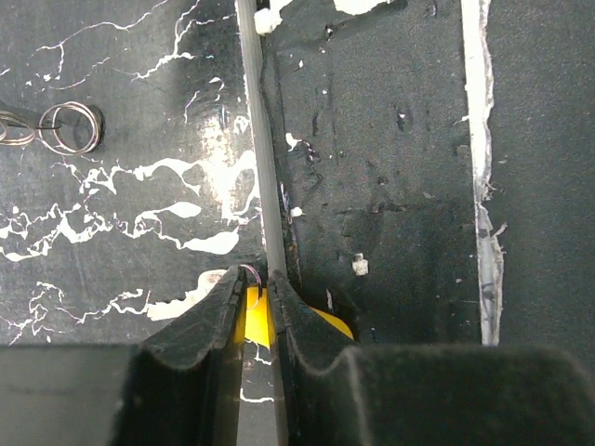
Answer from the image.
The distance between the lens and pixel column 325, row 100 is 141 millimetres.
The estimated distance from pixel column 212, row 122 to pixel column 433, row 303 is 103 millimetres.
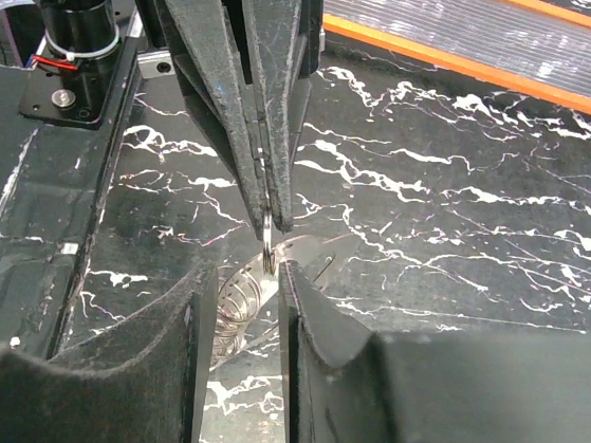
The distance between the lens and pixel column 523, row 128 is 518 millimetres.
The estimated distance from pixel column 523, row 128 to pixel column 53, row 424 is 563 millimetres.
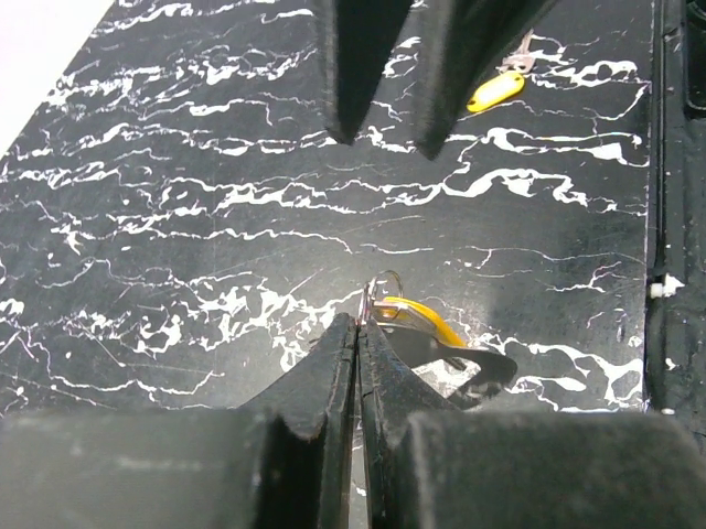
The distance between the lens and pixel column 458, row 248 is 321 millimetres.
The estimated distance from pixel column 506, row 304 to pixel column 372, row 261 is 98 millimetres.
